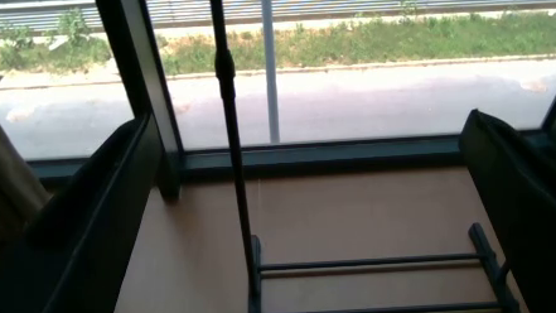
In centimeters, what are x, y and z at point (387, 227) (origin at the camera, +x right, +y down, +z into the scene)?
(37.0, 23.9, 139.2)

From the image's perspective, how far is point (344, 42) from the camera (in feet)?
4.381

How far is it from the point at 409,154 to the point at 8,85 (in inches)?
56.54

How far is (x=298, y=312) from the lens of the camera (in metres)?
1.203

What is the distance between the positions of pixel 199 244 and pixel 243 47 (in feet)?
2.178

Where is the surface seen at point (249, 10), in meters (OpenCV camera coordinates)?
(-0.087, -0.441, 1.232)

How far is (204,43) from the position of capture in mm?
1306

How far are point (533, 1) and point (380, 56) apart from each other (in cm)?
49.1

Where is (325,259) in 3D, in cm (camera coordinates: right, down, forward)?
(15.3, 32.5, 131.9)

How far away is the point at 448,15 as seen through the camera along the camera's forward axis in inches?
50.47

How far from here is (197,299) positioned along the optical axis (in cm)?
125.0

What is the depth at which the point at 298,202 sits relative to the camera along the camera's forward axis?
1.486 metres

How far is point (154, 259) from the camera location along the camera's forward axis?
4.448 ft

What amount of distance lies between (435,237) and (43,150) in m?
1.487

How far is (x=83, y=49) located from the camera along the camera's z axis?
1.297m

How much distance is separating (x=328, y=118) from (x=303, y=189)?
0.291 metres

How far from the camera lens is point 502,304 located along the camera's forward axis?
45.64 inches

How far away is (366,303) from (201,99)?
2.835ft
